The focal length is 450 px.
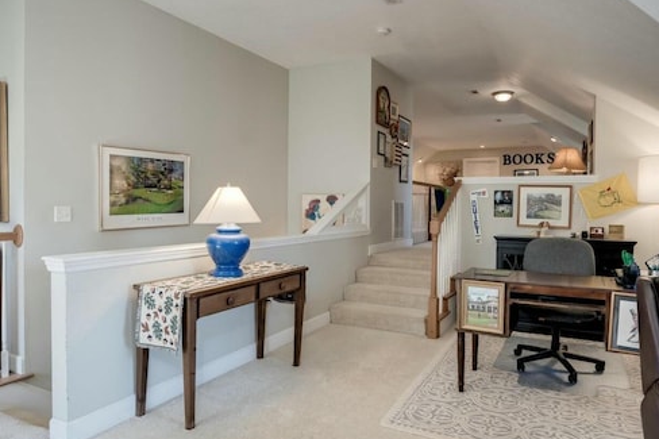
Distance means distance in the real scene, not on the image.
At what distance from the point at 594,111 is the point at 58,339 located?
204 inches

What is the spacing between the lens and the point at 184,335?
2.52 meters

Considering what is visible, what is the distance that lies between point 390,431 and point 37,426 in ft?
6.58

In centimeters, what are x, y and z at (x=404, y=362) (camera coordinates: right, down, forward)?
(61, 116, 362)

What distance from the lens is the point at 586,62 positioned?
12.0 ft

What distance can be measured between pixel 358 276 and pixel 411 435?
292cm

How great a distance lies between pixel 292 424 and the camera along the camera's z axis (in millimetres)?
2628

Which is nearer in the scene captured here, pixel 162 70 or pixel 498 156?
pixel 162 70

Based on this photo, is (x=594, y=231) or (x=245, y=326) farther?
(x=594, y=231)

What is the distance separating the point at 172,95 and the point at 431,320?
3298 millimetres

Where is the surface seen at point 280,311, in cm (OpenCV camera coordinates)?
(-43, 82, 407)

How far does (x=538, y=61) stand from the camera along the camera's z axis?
4.43 meters

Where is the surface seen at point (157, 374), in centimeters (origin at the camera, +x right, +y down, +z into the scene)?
(-108, 98, 293)

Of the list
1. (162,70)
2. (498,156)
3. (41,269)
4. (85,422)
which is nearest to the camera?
(85,422)

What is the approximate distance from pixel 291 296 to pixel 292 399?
86 centimetres

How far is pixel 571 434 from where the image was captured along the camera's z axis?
2.43 meters

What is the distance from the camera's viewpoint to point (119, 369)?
2.68m

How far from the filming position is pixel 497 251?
4.81m

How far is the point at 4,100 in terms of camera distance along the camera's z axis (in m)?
3.42

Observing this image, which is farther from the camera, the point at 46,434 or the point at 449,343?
the point at 449,343

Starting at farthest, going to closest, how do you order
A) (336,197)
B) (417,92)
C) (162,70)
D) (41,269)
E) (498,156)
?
(498,156), (417,92), (336,197), (162,70), (41,269)

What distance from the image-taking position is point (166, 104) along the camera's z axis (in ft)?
14.2

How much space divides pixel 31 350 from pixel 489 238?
4337mm
